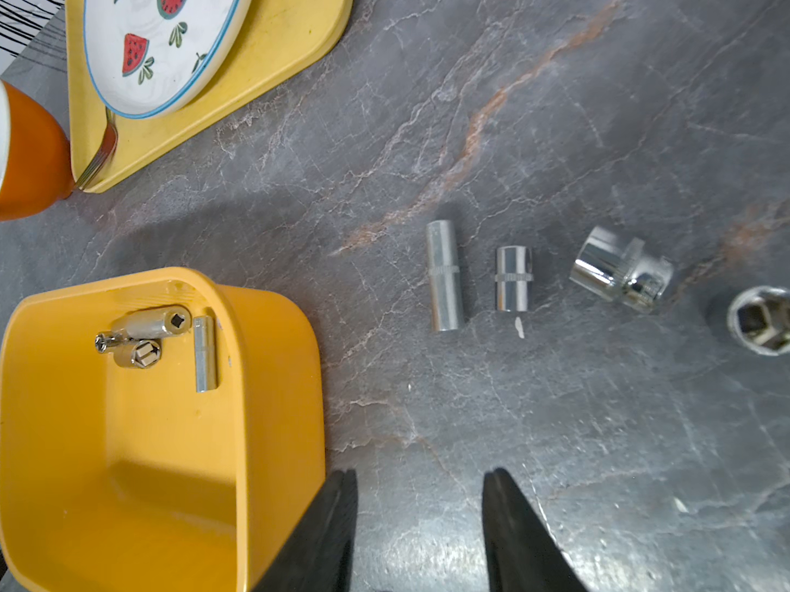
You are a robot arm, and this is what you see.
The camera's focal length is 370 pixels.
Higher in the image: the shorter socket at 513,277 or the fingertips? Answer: the shorter socket at 513,277
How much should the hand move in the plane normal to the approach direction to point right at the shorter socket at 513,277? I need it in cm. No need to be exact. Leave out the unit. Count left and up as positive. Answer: [-4, 2]
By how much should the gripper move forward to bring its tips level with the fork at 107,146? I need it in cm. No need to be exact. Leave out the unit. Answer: 27
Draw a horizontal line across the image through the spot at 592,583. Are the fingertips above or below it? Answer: above
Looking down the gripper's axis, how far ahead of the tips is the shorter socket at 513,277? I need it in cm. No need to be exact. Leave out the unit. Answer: 7
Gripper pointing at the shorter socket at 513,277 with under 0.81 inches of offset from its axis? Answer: no
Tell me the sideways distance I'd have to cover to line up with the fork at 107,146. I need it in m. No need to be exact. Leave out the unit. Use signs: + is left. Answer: 0.27
